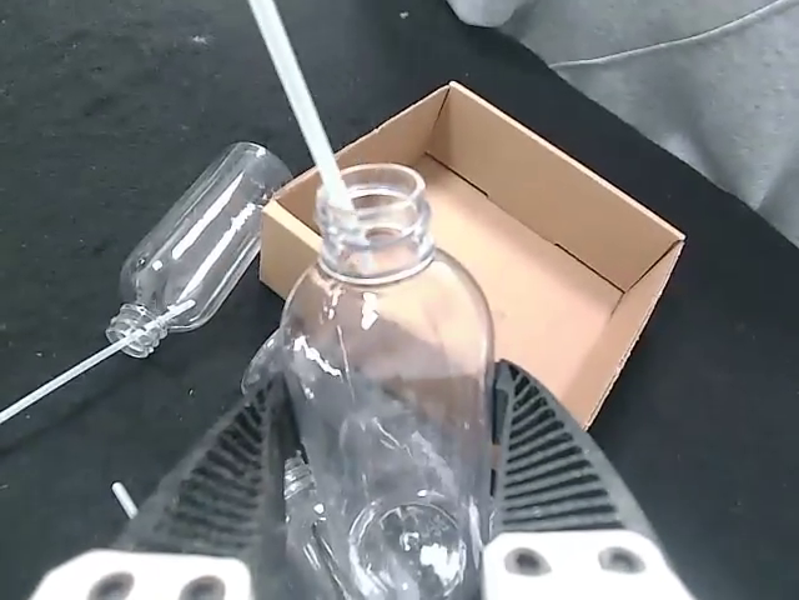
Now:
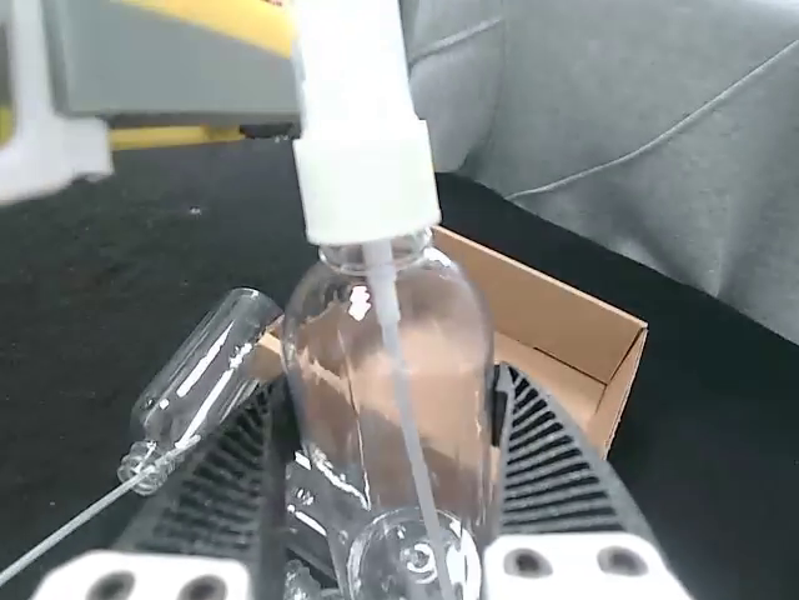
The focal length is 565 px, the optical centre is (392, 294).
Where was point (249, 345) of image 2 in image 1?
[252, 206]
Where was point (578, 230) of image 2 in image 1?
[623, 116]
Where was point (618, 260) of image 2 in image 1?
[660, 156]
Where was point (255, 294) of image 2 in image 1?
[261, 152]
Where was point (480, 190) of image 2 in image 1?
[522, 54]
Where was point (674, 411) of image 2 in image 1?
[689, 328]
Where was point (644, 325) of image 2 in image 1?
[682, 237]
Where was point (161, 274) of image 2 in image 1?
[158, 112]
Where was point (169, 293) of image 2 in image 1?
[166, 135]
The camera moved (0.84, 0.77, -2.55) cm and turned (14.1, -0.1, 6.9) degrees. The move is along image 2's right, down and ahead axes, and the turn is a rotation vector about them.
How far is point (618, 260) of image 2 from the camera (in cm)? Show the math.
Same point in image 1: (660, 156)
Lens distortion: small
With the camera's turn undone = (660, 156) rotated by (-14.1, 0.1, -6.9) degrees = (642, 267)
Shift in x = 642 - 618 = 24 px
Pixels from centre = 642 - 392 = 250 px
Depth = (focal length × move right - pixels from centre × move ahead) / shift = (565 × 0.84 - 250 × (-2.55)) / 24 = (474.6 - (-637.5)) / 24 = 1112.1 / 24 = 46.3 cm
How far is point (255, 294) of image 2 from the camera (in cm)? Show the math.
Same point in image 1: (261, 152)
Lens distortion: small
With the camera's turn undone = (261, 152) rotated by (-14.1, 0.1, -6.9) degrees = (258, 310)
Shift in y = 310 - 294 = 16 px
Pixels from centre = 310 - 294 = 16 px
Depth = (focal length × move down - pixels from centre × move ahead) / shift = (565 × 0.77 - 16 × (-2.55)) / 16 = (435.05 - (-40.8)) / 16 = 475.85 / 16 = 29.7 cm
